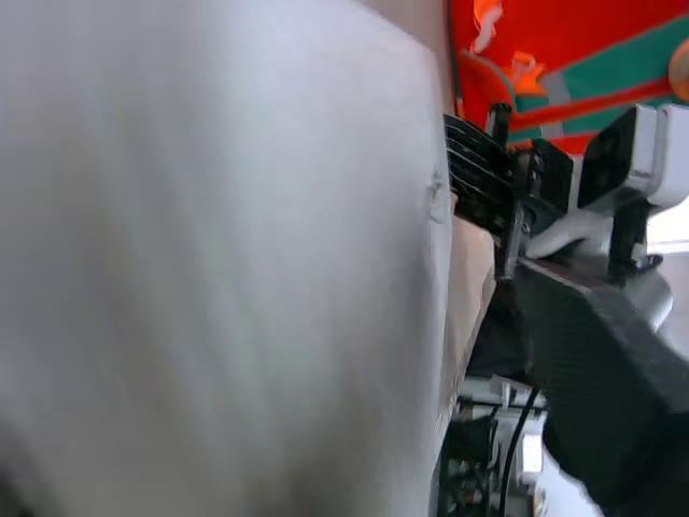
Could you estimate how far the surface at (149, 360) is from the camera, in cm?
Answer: Approximately 9.0 cm.
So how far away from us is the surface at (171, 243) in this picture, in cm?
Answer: Approximately 9.2 cm.
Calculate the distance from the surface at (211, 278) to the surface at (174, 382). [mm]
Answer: Approximately 25 mm.
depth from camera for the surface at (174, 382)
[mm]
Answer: Approximately 94 mm.
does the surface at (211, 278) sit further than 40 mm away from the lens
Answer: Yes.
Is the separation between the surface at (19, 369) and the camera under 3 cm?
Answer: No.
